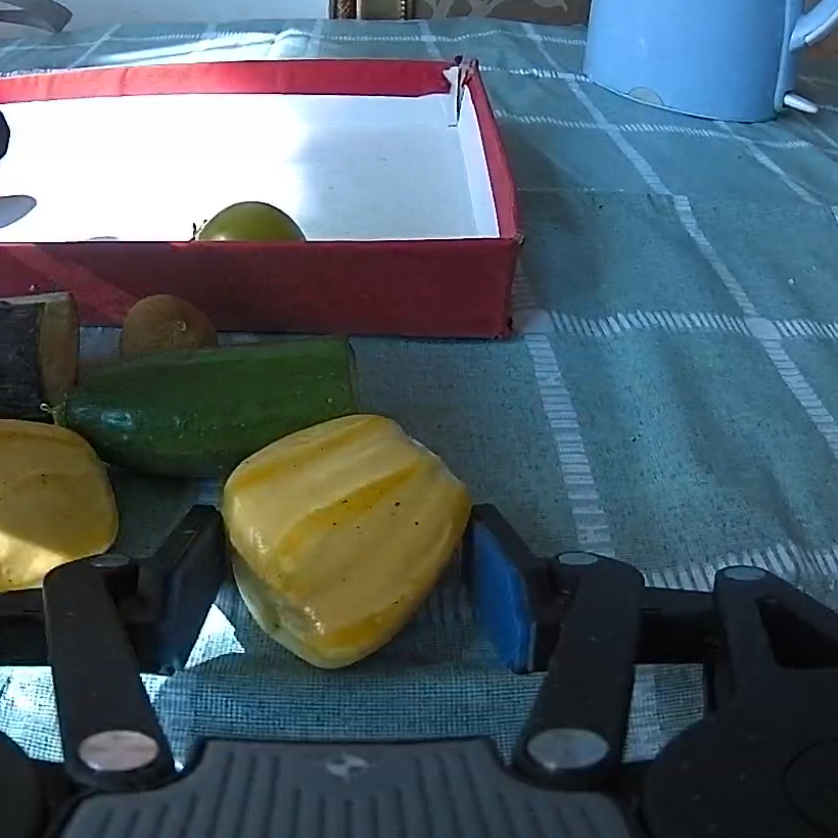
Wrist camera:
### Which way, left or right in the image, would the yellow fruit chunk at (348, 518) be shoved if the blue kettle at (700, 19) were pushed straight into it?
left

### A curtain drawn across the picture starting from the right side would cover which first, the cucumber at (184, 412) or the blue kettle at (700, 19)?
the blue kettle

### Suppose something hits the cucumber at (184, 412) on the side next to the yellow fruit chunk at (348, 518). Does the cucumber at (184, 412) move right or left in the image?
left

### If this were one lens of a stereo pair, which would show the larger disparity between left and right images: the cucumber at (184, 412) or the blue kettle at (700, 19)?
the cucumber

